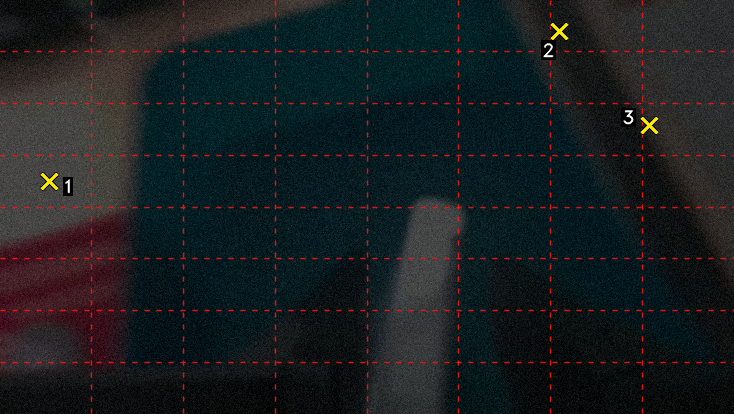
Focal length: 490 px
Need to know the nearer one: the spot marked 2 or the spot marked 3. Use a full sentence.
Of the spot marked 2 and the spot marked 3, the one in front from the camera's view is the spot marked 3.
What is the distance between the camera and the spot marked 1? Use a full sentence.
The picture puts the spot marked 1 at a depth of 327 millimeters.
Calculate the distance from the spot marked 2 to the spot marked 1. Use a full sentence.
Between the spot marked 2 and the spot marked 1, the distance is 342 millimeters.
